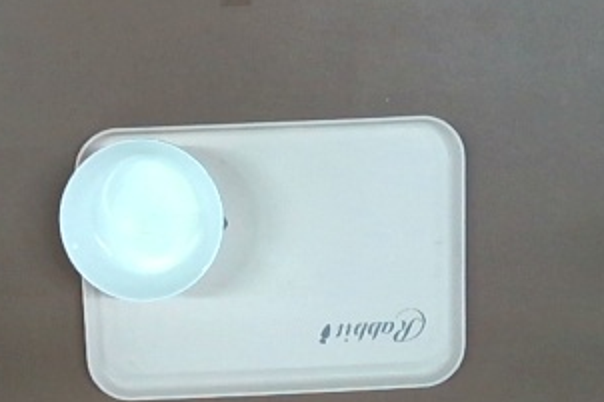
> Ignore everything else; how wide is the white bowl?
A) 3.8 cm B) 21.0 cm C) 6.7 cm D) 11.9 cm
D
